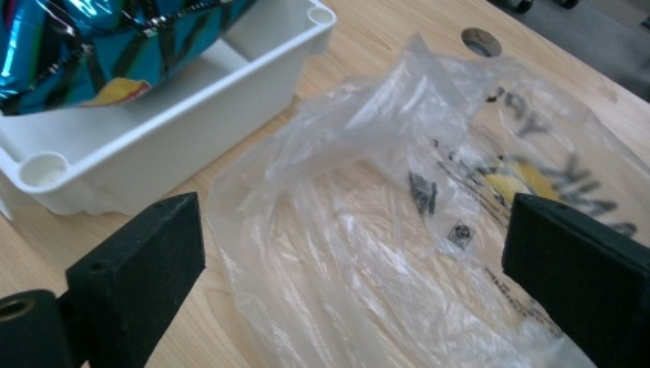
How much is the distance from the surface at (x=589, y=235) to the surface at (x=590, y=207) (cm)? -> 21.3
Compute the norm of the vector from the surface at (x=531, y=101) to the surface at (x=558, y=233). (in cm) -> 22.7
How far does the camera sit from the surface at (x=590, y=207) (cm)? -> 23.4
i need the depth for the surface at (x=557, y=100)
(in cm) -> 24.7
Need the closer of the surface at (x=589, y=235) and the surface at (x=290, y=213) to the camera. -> surface at (x=589, y=235)
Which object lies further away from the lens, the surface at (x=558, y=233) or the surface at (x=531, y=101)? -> surface at (x=531, y=101)
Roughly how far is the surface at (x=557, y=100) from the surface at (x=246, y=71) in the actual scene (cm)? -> 22.6
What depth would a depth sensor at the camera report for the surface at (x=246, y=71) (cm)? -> 17.9
